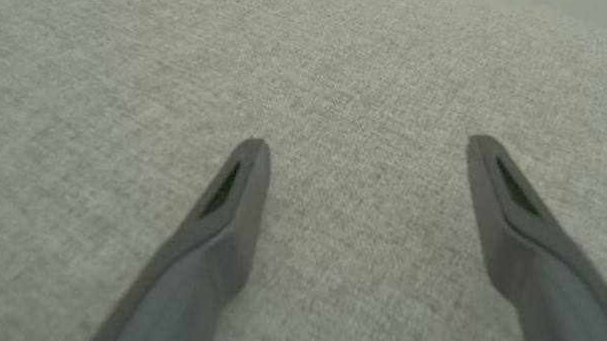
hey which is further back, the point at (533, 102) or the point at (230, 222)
the point at (533, 102)
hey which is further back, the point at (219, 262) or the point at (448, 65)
the point at (448, 65)
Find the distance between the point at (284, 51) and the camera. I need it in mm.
160 mm
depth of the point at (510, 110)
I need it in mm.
150 mm
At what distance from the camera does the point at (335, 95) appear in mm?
145 mm
